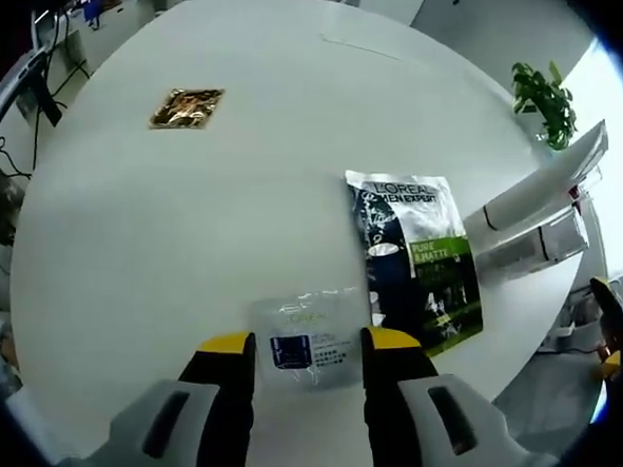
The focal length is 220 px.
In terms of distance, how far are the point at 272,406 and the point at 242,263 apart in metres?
0.096

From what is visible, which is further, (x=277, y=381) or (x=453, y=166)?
(x=453, y=166)

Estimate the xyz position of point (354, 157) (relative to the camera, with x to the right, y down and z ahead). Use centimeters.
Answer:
(3.8, -6.6, 18.5)

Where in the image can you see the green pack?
(420, 260)

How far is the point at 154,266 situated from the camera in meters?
0.121

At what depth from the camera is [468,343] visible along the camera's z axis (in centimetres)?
14.8

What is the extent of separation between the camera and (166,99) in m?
0.169

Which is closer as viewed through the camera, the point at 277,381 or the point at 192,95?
the point at 277,381

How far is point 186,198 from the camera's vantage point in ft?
0.461

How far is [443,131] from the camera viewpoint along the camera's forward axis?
246 millimetres

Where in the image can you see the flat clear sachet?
(309, 337)

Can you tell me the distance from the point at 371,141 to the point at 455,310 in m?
0.173

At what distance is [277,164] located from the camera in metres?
0.165

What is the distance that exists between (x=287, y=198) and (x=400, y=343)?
4.63 inches

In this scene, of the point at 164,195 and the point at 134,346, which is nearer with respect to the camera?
the point at 134,346

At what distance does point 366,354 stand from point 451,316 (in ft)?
0.370

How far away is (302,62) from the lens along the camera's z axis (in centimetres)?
23.3

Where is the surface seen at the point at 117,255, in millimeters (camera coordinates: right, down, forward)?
(-139, 17, 115)

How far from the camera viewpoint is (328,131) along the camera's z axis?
0.190 metres
